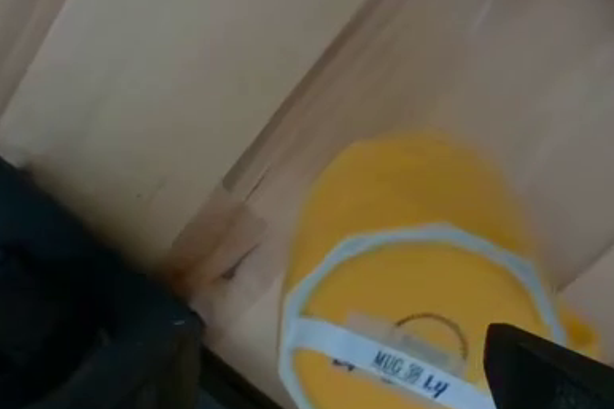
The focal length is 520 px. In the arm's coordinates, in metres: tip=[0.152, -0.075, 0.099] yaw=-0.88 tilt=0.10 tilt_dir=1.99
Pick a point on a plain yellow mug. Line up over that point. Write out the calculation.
Plain yellow mug: at (403, 342)
Where the gripper would land: (352, 312)
Gap right in the picture ≈ 0.014 m
Gap up in the picture ≈ -0.009 m
Picture right, in the arm's axes = (cos(yaw), sin(yaw)) = (cos(-0.88), sin(-0.88)) = (0.637, -0.771)
Picture up, in the arm's axes = (-sin(yaw), cos(yaw)) = (0.771, 0.637)
Move = gap right × picture right + gap up × picture up = 0.014 × (0.637, -0.771) + (-0.009) × (0.771, 0.637) = (0.002, -0.017) m
Target = tip + move = (0.152, -0.075) + (0.002, -0.017) = (0.154, -0.092) m
Distance to move = √(0.002² + (-0.017)²) = 0.017 m
Lined up before moving (within 0.02 m)? 0.017 < 0.02, so yes
